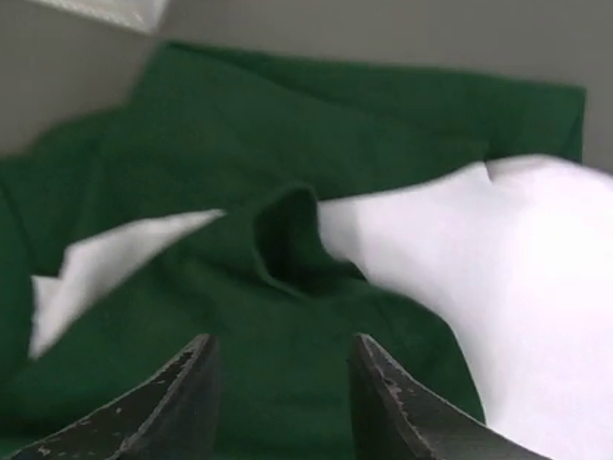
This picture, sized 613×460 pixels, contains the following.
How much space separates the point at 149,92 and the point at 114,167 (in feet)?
0.13

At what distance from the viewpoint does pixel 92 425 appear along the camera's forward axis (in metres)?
0.08

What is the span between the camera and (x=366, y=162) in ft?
0.90

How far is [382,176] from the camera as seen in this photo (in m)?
0.27

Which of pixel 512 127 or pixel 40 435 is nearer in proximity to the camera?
pixel 40 435

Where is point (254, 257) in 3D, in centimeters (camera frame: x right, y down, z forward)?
(-2.4, 1.3, 26.1)

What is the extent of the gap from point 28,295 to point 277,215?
140mm

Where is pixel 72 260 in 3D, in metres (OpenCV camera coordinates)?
(-0.115, 0.015, 0.282)

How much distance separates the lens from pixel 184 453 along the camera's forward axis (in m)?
0.09

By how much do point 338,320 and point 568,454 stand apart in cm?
12.7

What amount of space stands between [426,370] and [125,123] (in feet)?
0.61

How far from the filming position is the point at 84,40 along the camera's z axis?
32.8 cm

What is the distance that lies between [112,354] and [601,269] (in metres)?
0.23

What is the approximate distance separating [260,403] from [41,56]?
229 millimetres

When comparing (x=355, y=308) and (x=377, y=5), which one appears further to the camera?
(x=377, y=5)

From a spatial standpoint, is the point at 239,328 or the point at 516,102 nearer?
the point at 239,328

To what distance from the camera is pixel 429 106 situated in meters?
0.30

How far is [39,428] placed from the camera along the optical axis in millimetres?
266

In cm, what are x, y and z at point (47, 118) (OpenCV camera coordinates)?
(-14.4, -6.1, 32.1)

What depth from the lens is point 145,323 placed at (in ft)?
0.84

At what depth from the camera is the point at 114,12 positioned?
0.32 metres
